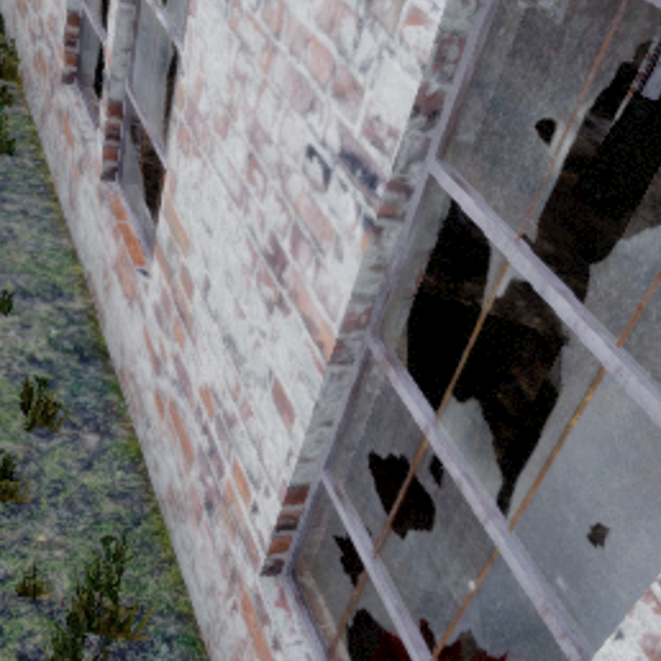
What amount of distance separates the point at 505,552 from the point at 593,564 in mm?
4400

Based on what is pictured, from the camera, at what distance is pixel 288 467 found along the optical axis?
12.7 ft

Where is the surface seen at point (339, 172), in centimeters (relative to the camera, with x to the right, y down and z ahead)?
(5, -59, 341)

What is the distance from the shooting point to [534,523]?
6.71m

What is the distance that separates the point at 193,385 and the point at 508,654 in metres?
2.49

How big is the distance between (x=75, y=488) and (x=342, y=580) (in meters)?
2.14

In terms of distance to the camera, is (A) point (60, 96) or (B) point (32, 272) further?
(A) point (60, 96)

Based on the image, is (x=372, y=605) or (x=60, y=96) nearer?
(x=372, y=605)

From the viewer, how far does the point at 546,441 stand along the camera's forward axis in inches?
262

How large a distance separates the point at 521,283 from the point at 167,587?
670 cm

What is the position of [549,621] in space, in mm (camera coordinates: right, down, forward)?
(678, 904, 2375)

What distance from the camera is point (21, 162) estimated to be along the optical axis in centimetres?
967

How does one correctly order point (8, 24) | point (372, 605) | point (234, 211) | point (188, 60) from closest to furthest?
point (234, 211), point (188, 60), point (372, 605), point (8, 24)

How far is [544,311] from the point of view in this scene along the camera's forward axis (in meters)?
10.1

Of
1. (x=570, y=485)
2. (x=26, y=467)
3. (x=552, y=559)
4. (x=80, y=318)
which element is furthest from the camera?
(x=80, y=318)

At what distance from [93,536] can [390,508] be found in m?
2.11

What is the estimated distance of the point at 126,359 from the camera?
6747 millimetres

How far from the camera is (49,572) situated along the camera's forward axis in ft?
17.2

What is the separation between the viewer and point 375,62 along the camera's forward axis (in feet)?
10.4

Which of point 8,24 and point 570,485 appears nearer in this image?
point 570,485

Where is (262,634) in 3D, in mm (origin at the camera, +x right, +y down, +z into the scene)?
(-356, 1625, 4183)

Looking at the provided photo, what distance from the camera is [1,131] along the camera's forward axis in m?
9.68

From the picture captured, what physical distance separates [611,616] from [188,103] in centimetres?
473
